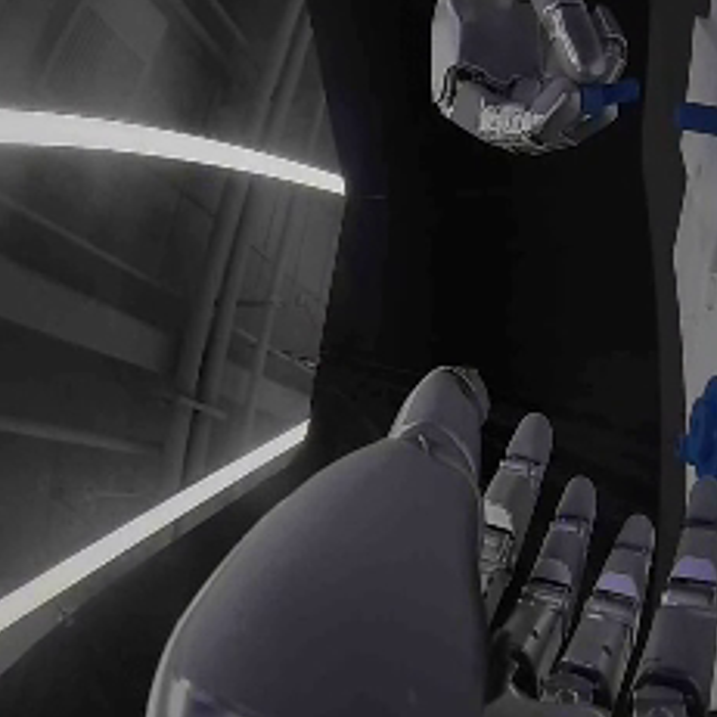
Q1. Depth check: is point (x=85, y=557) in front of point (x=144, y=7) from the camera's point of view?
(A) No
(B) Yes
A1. B

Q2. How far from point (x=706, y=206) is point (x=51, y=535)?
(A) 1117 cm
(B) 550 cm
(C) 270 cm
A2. C

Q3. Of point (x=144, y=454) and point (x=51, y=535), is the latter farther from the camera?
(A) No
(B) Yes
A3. A

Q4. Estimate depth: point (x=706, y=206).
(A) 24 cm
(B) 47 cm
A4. A

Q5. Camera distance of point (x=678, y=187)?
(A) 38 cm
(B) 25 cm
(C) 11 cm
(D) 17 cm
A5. A

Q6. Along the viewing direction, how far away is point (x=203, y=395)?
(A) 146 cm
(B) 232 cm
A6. B

